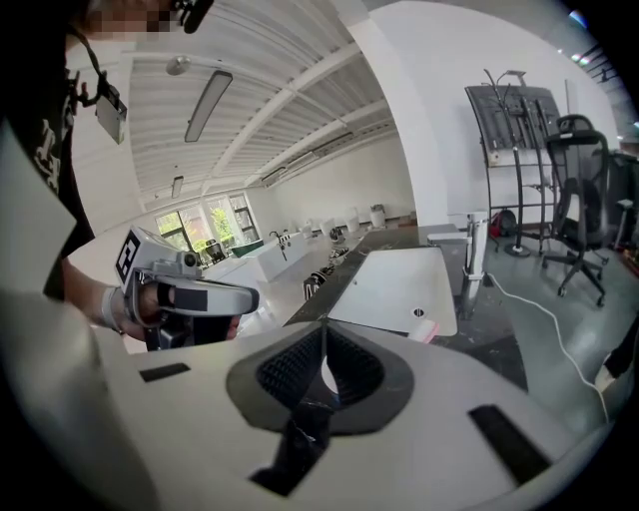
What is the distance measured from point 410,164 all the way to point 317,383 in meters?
1.29

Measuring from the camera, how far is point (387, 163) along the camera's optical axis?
12.782 ft

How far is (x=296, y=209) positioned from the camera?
616.6 centimetres

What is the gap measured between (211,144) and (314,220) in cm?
429.7

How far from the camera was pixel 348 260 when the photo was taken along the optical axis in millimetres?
644

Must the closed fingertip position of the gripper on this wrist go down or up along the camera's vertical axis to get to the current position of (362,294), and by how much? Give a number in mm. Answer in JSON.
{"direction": "down", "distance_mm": 77}

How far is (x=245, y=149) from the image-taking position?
9.454ft

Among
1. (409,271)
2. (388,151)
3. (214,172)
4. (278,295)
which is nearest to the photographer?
(409,271)

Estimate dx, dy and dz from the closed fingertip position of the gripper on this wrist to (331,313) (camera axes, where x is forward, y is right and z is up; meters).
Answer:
(0.273, 0.034, -0.114)

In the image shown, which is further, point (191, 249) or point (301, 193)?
point (301, 193)

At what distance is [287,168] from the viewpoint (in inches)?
181.61

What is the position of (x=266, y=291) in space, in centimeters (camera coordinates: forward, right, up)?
(248.3, -96.9, -72.2)

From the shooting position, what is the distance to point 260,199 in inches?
235.05

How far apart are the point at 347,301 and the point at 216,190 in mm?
5790

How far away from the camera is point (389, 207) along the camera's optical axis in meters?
4.35

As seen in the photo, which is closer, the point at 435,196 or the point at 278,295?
the point at 435,196

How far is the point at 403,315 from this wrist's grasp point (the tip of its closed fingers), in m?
0.29

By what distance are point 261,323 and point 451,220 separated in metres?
2.24

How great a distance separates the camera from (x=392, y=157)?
3.75 metres

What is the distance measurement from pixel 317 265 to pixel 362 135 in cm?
405.9

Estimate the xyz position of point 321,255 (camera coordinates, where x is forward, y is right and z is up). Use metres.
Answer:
(3.448, 0.006, -0.102)

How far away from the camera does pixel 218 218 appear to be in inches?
183.11

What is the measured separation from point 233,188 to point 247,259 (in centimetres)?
454.1

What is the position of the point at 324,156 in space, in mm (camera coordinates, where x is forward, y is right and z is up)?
(4553, 108, 3158)

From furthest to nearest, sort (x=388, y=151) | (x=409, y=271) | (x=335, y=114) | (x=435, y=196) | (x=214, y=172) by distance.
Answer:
(x=388, y=151)
(x=214, y=172)
(x=335, y=114)
(x=435, y=196)
(x=409, y=271)

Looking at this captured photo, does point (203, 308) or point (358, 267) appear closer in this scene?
point (203, 308)

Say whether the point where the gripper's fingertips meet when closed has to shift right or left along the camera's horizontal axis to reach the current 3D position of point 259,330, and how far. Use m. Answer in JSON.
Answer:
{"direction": "left", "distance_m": 0.742}
